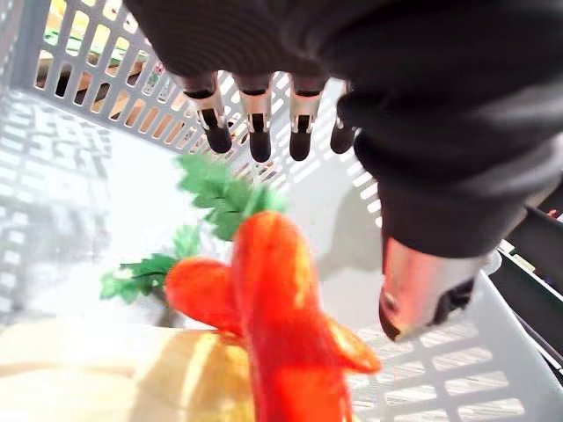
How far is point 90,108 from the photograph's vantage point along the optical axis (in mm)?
275

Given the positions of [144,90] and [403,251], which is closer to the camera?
[403,251]

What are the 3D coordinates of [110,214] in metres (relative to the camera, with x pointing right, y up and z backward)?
(-0.162, 0.004, -0.241)

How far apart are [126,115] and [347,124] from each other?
0.29 metres

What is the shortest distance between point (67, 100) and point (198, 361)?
11.15 inches

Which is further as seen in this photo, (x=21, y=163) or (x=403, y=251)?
(x=21, y=163)

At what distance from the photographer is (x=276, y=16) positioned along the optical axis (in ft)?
0.26

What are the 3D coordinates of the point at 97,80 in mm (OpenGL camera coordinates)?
(-182, 131, -252)

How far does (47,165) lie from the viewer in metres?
0.23

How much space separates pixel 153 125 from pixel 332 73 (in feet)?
0.93

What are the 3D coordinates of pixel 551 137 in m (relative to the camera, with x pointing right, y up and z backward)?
(0.068, 0.021, -0.068)

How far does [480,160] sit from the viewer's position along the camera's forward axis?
72 mm

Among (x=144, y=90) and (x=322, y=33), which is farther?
(x=144, y=90)

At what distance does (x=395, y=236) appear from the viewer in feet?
0.36

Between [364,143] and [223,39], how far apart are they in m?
0.06

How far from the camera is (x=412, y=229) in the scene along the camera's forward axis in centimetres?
10.0

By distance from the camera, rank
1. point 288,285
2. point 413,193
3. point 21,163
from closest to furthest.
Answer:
point 413,193, point 288,285, point 21,163

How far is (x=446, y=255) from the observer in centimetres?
10.3

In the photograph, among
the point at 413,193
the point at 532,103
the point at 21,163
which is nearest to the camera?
the point at 532,103

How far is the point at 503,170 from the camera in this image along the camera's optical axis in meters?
0.07

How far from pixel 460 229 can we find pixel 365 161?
0.04 metres

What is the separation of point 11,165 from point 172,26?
0.708 ft

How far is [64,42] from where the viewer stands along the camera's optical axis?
22.1cm
